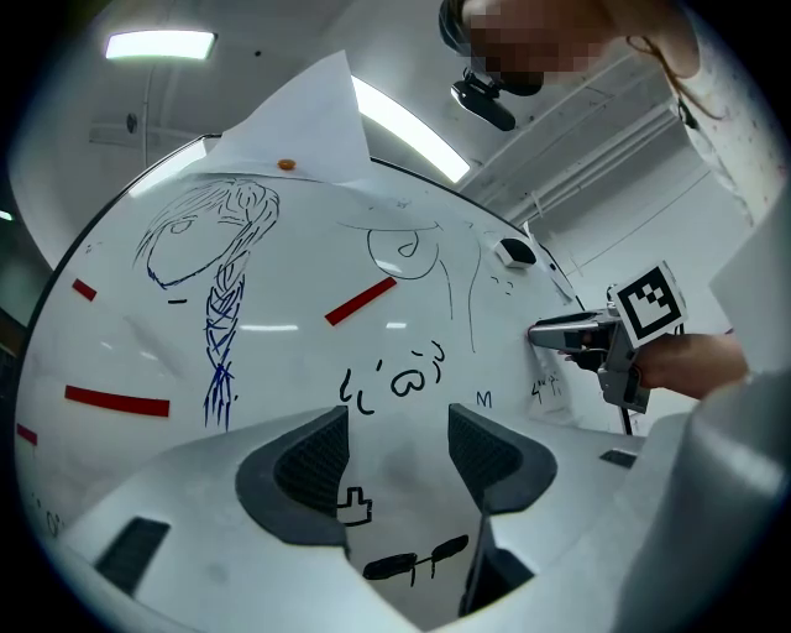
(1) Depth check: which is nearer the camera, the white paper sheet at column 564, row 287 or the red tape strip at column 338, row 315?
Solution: the red tape strip
